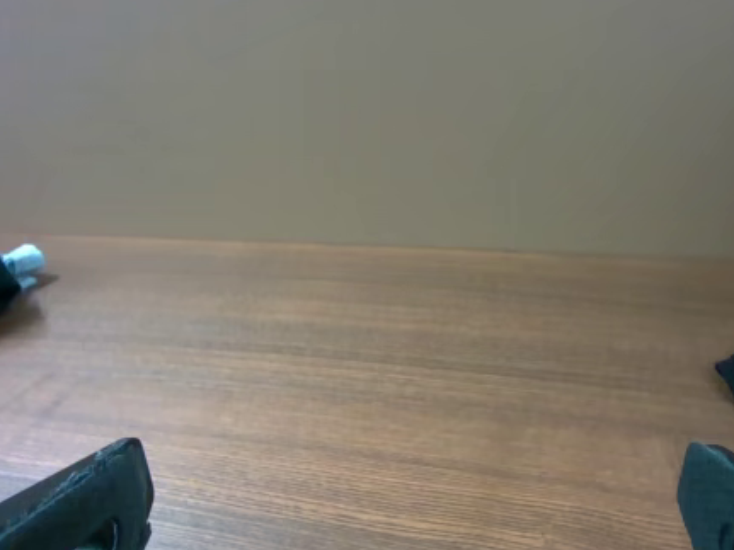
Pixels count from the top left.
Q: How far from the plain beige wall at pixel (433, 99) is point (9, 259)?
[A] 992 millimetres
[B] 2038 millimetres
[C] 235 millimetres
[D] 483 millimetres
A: D
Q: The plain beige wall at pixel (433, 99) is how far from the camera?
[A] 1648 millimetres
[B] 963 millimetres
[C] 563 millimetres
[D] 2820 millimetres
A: C
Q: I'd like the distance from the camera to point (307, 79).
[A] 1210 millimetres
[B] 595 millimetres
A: B
